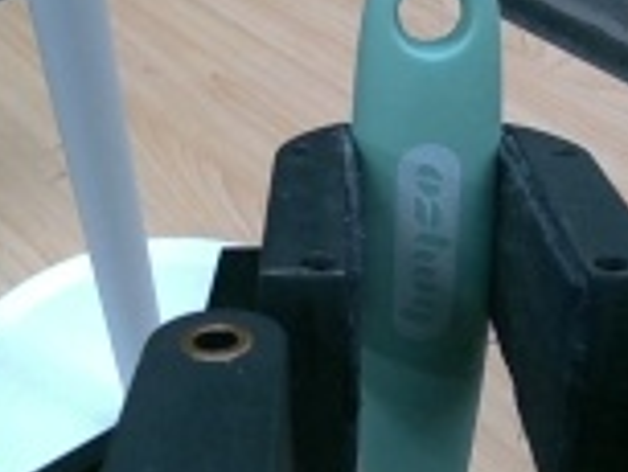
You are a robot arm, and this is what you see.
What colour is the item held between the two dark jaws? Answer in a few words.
Muted teal green
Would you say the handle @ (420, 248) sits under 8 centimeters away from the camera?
No.
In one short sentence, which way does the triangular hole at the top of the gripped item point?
The hole isn't triangular; it has a rounded shape.
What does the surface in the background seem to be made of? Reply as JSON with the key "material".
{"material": "wood or wood-look laminate"}
